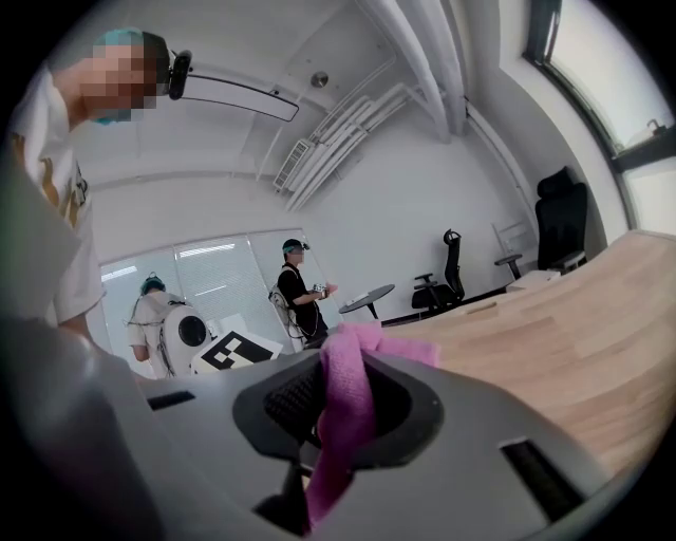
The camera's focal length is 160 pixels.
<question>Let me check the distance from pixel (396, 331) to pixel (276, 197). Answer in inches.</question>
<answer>Just about 120.7 in.</answer>
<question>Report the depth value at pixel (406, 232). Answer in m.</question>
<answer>I'd say 2.005 m.</answer>
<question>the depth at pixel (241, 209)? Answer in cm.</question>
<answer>Somewhere near 223.3 cm.</answer>
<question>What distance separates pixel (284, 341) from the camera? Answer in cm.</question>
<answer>209.6 cm or so.</answer>
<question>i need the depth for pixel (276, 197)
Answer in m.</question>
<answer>Roughly 2.736 m from the viewpoint.</answer>
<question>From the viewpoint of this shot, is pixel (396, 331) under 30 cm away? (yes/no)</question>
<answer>no</answer>
